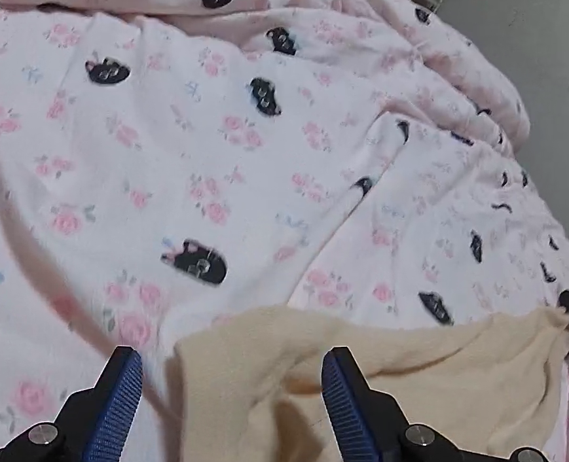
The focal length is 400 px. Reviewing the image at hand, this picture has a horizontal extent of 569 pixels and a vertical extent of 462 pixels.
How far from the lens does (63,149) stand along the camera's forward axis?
0.183 meters

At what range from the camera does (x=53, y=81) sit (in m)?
0.214

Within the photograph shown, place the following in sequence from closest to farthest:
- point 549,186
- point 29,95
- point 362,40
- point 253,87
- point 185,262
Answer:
point 185,262 → point 29,95 → point 253,87 → point 362,40 → point 549,186

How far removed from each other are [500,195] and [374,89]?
25.9 centimetres

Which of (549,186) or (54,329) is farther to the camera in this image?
(549,186)

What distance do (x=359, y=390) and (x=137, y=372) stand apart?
6.3 centimetres

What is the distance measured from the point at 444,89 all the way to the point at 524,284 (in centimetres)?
25.3

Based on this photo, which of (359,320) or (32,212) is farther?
(359,320)

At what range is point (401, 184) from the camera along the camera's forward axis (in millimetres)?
332

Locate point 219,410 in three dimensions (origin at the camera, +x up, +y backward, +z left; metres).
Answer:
(-0.054, -0.112, 0.019)

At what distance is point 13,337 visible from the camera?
4.30 inches

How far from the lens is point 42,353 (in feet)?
0.368

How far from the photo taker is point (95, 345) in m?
0.124

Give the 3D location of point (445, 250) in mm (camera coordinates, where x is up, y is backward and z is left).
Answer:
(-15, -315, -134)

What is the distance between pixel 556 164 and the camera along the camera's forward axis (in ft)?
4.115

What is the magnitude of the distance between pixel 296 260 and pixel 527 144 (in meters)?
1.563

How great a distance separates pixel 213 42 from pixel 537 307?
0.397m

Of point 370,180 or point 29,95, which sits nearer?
point 29,95

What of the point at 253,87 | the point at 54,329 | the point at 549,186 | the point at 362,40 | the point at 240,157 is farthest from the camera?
the point at 549,186

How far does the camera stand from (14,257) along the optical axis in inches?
5.10

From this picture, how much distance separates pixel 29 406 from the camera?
9.8 centimetres

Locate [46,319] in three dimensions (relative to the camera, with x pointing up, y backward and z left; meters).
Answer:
(-0.031, -0.122, 0.084)
